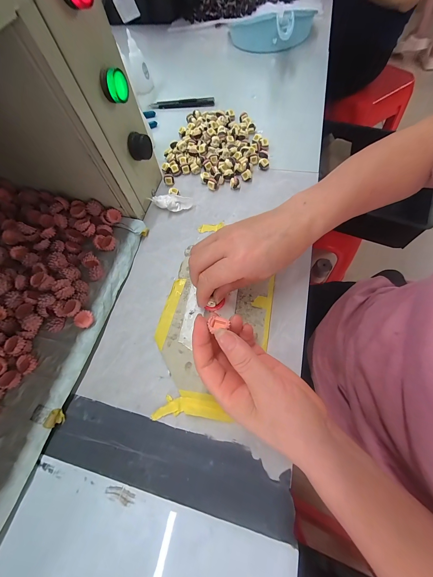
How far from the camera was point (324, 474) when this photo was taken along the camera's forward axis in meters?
0.16

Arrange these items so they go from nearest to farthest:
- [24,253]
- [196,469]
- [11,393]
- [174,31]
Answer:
[196,469] < [11,393] < [24,253] < [174,31]

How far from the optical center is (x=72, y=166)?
27.0 centimetres

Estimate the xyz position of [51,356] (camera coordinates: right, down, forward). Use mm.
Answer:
(-185, 77, 254)

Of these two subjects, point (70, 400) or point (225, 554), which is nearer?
point (225, 554)

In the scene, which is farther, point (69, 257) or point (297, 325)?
point (69, 257)

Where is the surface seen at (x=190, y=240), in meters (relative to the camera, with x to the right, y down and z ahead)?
(-0.037, -0.068, 0.322)

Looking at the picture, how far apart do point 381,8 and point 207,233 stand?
81.7cm

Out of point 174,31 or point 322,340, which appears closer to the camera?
point 322,340

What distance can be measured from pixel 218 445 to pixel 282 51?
2.558 ft

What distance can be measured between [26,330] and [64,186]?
7.58 inches

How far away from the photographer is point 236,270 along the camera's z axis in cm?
21.3

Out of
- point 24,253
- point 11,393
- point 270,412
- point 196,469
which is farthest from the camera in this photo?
point 24,253

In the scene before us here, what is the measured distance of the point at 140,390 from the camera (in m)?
0.24

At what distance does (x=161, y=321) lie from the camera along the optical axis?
0.27 metres

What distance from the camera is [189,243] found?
12.61 inches

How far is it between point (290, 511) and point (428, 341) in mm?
194

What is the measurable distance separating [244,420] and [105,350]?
17.9 centimetres

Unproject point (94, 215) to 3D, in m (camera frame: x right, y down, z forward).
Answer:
(-0.171, -0.102, 0.317)

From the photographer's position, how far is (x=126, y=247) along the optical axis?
0.31 meters

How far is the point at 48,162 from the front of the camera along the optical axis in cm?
27.4

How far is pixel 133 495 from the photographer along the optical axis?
8.03 inches

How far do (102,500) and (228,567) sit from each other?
0.12m
